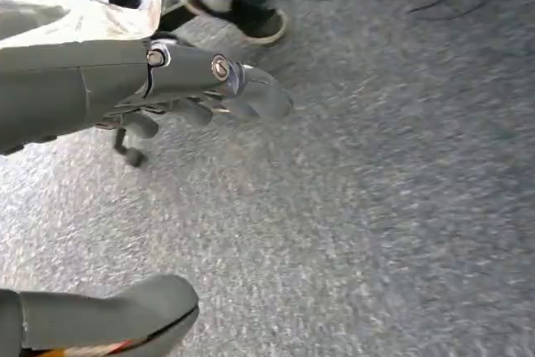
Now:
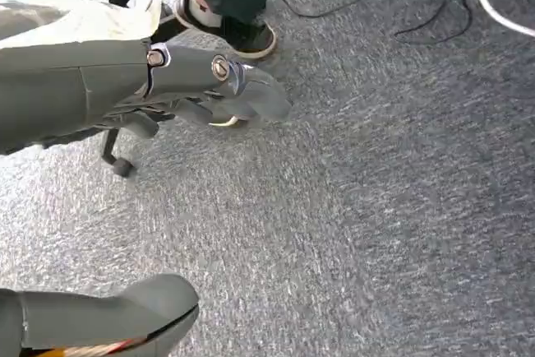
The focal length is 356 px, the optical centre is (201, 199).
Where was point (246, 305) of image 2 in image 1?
[260, 291]
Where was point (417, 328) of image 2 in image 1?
[436, 311]
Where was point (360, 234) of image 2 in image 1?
[376, 216]
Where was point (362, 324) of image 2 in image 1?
[378, 308]
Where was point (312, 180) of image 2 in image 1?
[326, 164]
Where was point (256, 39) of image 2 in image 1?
[267, 23]
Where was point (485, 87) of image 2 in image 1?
[506, 62]
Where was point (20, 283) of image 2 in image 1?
[36, 274]
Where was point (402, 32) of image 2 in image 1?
[417, 9]
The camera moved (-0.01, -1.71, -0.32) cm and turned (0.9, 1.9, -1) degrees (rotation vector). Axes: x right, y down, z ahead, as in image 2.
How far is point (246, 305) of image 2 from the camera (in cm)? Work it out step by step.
In image 1: (260, 291)
Lens distortion: small
Without the rotation = (260, 291) rotated by (-0.9, -1.9, 1) degrees = (246, 297)
Disparity in y = 297 - 305 = -8 px, too small to triangulate
Depth ~ 71.3 cm
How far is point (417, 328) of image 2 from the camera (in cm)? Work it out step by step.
In image 1: (436, 311)
Lens distortion: small
Without the rotation = (436, 311) rotated by (-0.9, -1.9, 1) degrees = (419, 319)
Disparity in y = 319 - 328 = -9 px, too small to triangulate
Depth ~ 55.7 cm
